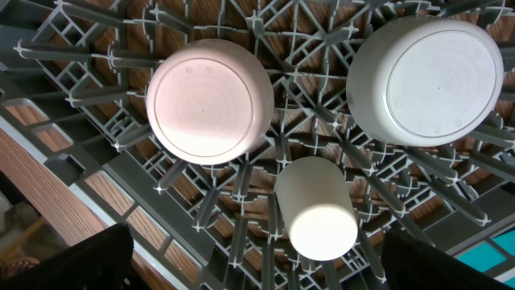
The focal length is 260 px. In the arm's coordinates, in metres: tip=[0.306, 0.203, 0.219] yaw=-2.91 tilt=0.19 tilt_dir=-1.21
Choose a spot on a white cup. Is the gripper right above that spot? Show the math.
White cup: at (314, 197)
Going straight down, the gripper lands at: (261, 141)
Offset right in the picture ≈ 0.045 m
Offset up in the picture ≈ -0.040 m
Picture right, in the arm's axes = (cos(yaw), sin(yaw)) = (cos(-2.91), sin(-2.91)) = (-0.973, -0.230)
Picture up, in the arm's axes = (-sin(yaw), cos(yaw)) = (0.230, -0.973)
Move = offset right · picture right + offset up · picture up = 0.045 · (-0.973, -0.230) + (-0.040) · (0.230, -0.973) = (-0.053, 0.029) m
Goal = tip + move = (0.306, 0.203) + (-0.053, 0.029) = (0.253, 0.232) m
Length of the move = √((-0.053)² + 0.029²) = 0.060 m
Lined up (within 0.02 m)? 0.060 ≥ 0.02, so no
